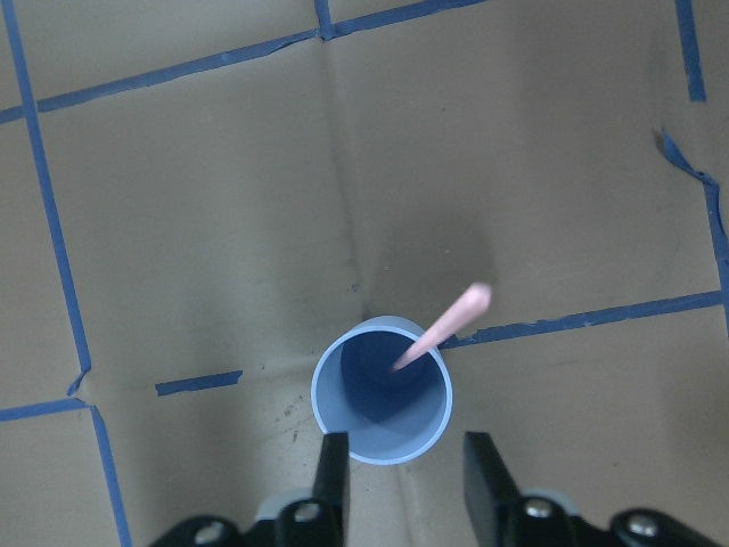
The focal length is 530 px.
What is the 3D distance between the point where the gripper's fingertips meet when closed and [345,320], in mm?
242

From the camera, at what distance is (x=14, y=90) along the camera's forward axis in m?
0.417

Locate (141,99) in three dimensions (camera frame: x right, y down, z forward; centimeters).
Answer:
(-17.7, -13.1, 40.5)

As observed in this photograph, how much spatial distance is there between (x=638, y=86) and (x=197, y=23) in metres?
0.321

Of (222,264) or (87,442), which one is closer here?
(222,264)

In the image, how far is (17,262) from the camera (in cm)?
42.9

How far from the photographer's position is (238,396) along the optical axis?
16.29 inches

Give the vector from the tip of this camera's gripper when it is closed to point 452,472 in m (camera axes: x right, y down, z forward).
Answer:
(0.051, 0.093, 0.237)

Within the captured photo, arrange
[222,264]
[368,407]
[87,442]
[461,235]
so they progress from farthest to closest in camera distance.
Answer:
1. [87,442]
2. [222,264]
3. [461,235]
4. [368,407]

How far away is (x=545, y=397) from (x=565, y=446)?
0.039m

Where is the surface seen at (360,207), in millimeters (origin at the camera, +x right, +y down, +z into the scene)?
(-8, -46, 390)

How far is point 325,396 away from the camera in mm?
311

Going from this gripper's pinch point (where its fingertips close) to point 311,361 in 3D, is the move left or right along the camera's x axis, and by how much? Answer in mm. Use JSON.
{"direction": "left", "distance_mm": 57}

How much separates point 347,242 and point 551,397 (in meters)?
0.187

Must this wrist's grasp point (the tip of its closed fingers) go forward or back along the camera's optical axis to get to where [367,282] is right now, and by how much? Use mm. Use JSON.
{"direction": "forward", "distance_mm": 234}

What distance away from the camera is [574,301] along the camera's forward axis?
376 mm

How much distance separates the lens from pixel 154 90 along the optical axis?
40.3 cm

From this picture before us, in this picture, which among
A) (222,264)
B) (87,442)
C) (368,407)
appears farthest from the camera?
(87,442)

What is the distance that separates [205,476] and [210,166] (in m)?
0.246

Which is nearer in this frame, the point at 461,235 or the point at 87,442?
the point at 461,235

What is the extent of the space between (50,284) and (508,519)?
16.92 inches

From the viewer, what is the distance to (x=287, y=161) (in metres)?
0.394

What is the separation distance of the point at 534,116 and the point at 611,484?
27.1 centimetres

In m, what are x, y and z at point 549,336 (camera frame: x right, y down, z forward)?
(0.129, 0.048, 0.380)

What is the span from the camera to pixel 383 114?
38.3cm

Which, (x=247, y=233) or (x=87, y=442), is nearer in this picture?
(x=247, y=233)

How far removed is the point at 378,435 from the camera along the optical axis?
32.5 cm
